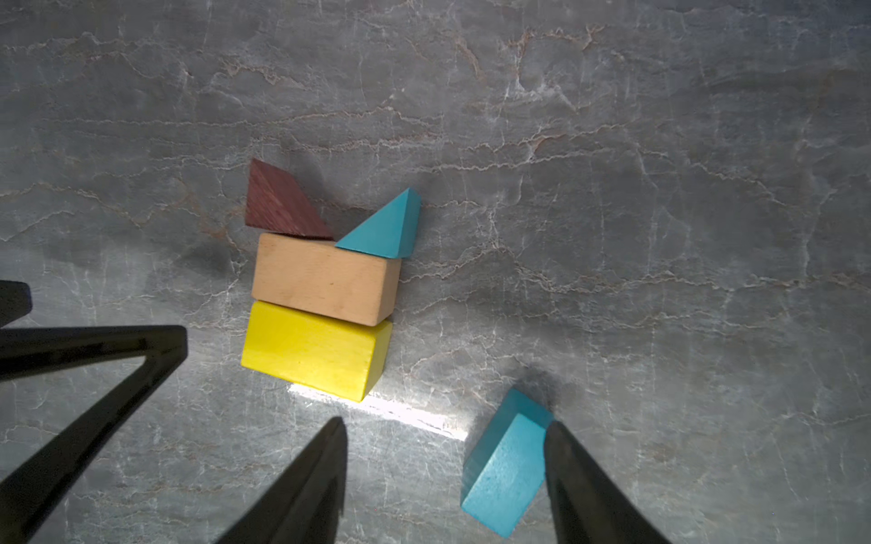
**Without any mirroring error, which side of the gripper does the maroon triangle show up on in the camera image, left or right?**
left

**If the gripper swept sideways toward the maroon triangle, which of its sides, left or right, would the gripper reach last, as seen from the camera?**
left

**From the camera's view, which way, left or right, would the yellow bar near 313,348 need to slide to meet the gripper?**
right

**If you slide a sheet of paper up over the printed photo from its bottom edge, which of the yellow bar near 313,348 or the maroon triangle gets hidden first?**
the yellow bar

